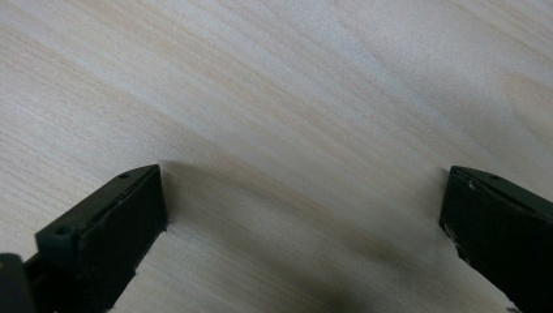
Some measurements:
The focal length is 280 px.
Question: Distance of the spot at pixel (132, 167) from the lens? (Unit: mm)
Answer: 93 mm.

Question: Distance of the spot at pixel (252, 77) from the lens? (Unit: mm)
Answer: 90 mm.

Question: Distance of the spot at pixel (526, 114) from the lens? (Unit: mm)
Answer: 91 mm.

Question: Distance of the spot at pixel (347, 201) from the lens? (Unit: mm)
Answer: 95 mm.

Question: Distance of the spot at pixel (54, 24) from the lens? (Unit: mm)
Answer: 88 mm.

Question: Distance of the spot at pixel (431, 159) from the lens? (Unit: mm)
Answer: 93 mm.

